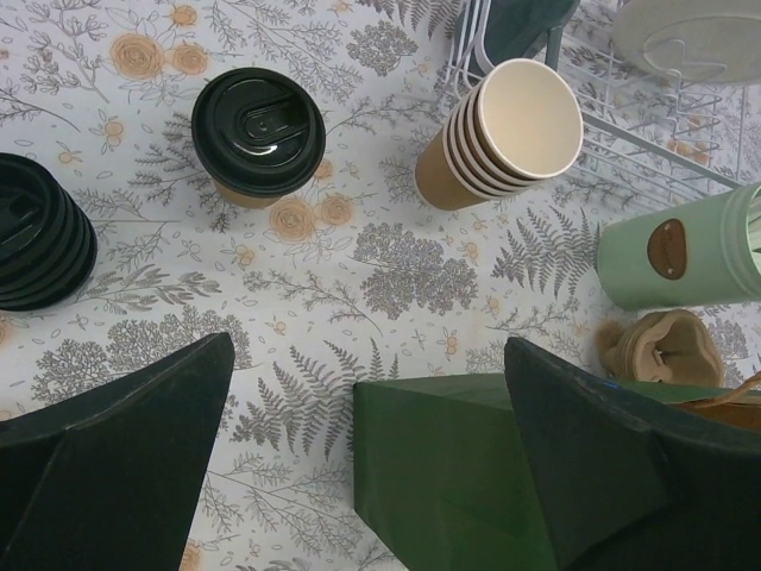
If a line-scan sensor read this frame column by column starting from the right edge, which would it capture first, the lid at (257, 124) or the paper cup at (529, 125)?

the paper cup

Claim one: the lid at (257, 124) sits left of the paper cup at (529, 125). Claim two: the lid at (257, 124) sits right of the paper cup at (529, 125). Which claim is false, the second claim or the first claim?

the second claim

